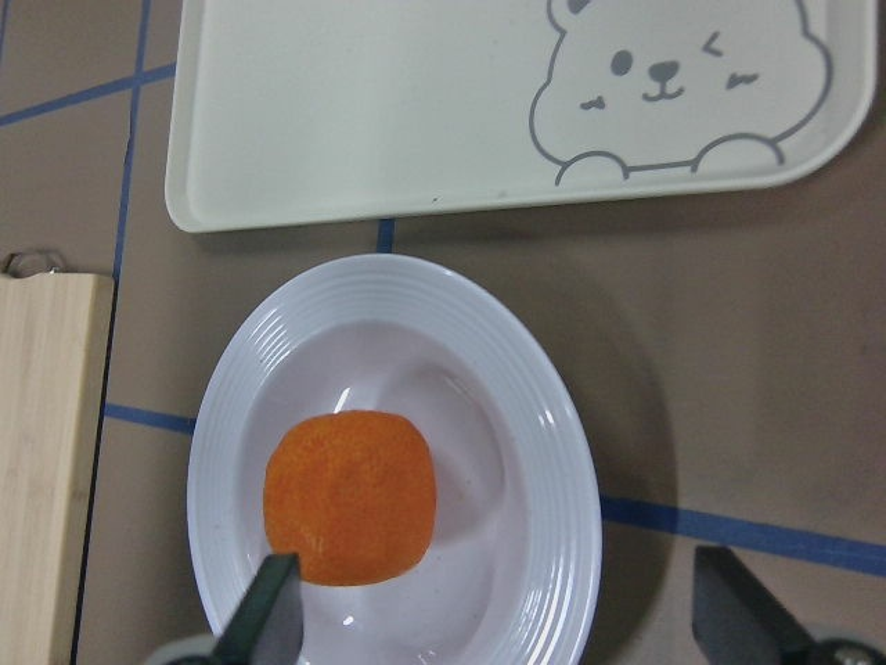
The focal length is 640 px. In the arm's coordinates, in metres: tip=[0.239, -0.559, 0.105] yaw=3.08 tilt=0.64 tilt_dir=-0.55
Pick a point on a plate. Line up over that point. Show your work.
Plate: pixel (374, 331)
Where the gripper would land: (598, 535)
Gap right in the picture ~ -0.100 m
Gap up in the picture ~ 0.083 m
Picture right, in the arm's axes = (cos(yaw), sin(yaw)) = (cos(3.08), sin(3.08)) = (-0.998, 0.062)
Picture up, in the arm's axes = (-sin(yaw), cos(yaw)) = (-0.062, -0.998)
Move = gap right * picture right + gap up * picture up = -0.100 * (-0.998, 0.062) + 0.083 * (-0.062, -0.998) = (0.095, -0.089) m
Goal = tip + move = (0.239, -0.559) + (0.095, -0.089) = (0.334, -0.648) m
Distance to move = sqrt(0.095**2 + (-0.089)**2) = 0.130 m
Lined up already (within 0.02 m)? 0.130 >= 0.02, so no
